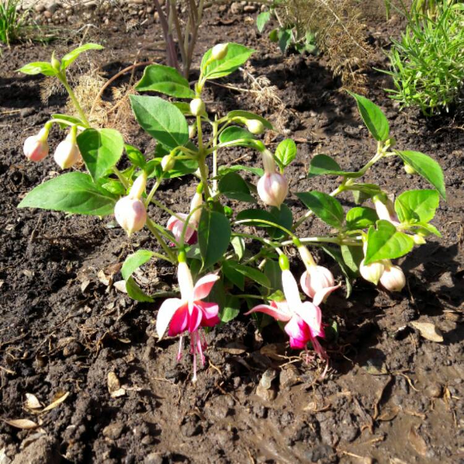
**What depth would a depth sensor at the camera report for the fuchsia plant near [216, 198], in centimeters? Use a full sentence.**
The range from the camera to the fuchsia plant near [216, 198] is 51.6 centimeters.

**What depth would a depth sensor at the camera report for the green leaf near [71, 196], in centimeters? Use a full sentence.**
The range from the camera to the green leaf near [71, 196] is 47.0 centimeters.

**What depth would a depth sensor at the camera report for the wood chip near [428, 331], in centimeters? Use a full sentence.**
The range from the camera to the wood chip near [428, 331] is 55.4 centimeters.

